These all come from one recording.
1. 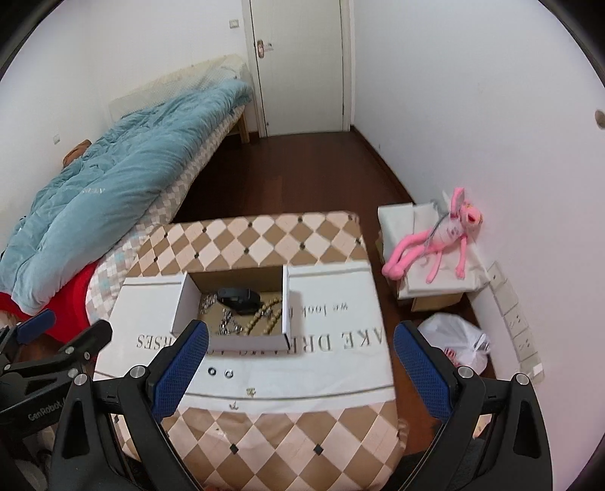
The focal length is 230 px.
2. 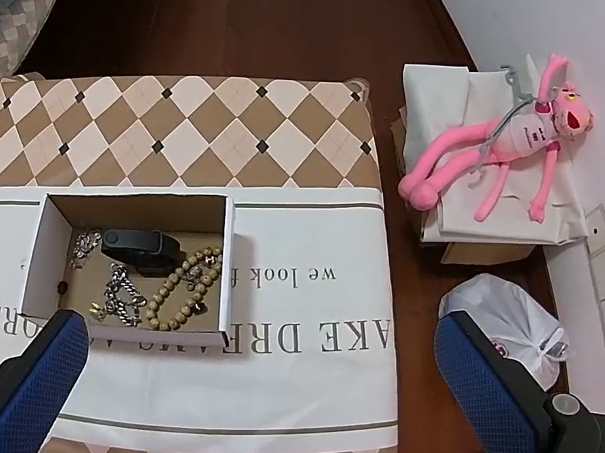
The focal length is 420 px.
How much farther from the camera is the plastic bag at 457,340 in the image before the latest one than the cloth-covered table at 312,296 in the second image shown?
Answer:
19.2 cm.
